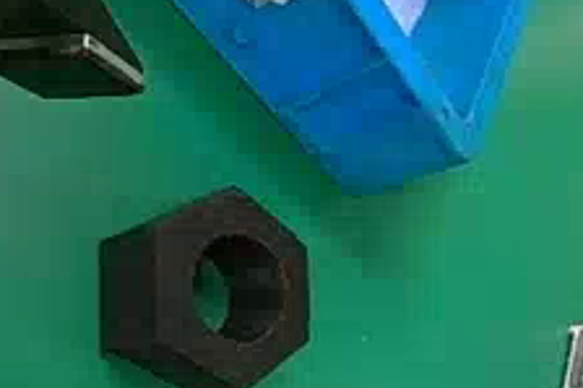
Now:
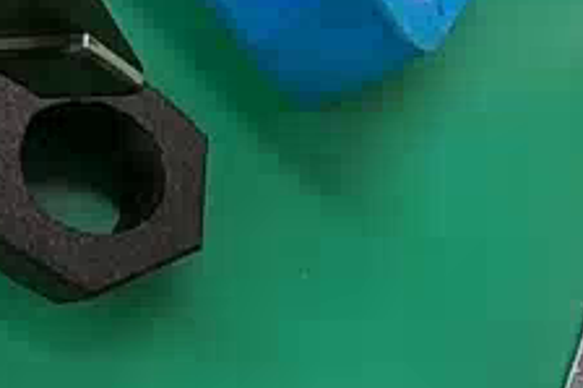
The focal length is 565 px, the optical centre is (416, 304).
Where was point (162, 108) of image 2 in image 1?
[276, 229]
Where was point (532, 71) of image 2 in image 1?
[515, 129]
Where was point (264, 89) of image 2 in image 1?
[320, 183]
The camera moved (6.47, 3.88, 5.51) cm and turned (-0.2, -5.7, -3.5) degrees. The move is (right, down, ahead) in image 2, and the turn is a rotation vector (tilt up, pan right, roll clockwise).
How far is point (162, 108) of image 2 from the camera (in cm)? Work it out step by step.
Match in image 1: (276, 229)
Lens distortion: small
Corrected for the turn = (276, 229) rotated by (0.2, 5.7, 3.5) degrees = (339, 222)
Shift in x = 339 - 162 = 177 px
Pixels from centre = 339 - 416 = -77 px
Depth = (focal length * move right - pixels from centre * move ahead) / shift = (565 * 6.47 - (-77) * 5.51) / 177 = (3655.55 - (-424.27)) / 177 = 4079.82 / 177 = 23.0 cm
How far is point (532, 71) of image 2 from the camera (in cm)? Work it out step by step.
Match in image 1: (515, 129)
Lens distortion: small
Corrected for the turn = (515, 129) rotated by (0.2, 5.7, 3.5) degrees = (585, 131)
Shift in y = 131 - 71 = 60 px
Pixels from centre = 131 - 304 = -173 px
Depth = (focal length * move down - pixels from centre * move ahead) / shift = (565 * 3.88 - (-173) * 5.51) / 60 = (2192.2 - (-953.23)) / 60 = 3145.43 / 60 = 52.4 cm
